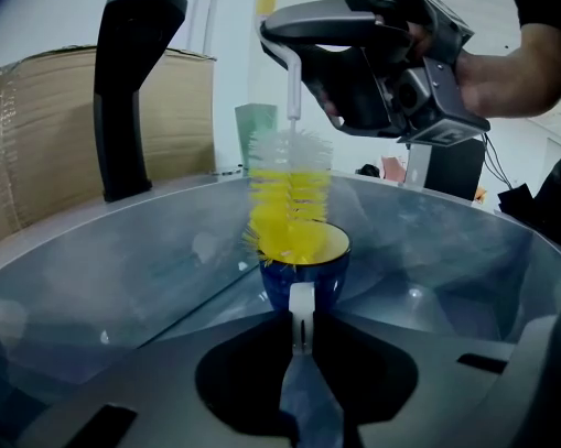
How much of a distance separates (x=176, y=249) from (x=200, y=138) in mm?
212

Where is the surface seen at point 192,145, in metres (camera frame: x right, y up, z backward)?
(-0.152, 0.133, -0.258)

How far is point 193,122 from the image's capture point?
244 mm

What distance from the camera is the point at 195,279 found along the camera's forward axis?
17.0 cm

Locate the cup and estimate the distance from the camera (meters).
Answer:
[303, 270], 0.117 meters

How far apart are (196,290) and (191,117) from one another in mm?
264

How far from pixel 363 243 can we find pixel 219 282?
8.03 inches

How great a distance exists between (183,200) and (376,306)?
9.39 inches

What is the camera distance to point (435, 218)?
0.151 meters

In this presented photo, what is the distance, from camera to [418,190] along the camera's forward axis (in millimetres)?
160

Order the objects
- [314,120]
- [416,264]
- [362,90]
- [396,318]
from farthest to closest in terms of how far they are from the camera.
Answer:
[314,120]
[416,264]
[396,318]
[362,90]

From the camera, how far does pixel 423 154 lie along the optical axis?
77.5 centimetres

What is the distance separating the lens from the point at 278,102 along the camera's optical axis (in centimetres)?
65.6

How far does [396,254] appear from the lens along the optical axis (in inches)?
7.83

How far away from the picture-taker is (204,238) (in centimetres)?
17.0

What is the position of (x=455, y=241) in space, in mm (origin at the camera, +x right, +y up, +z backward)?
(217, -22, -142)

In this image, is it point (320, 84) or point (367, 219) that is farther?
point (367, 219)

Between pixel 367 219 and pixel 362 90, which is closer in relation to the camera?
pixel 362 90
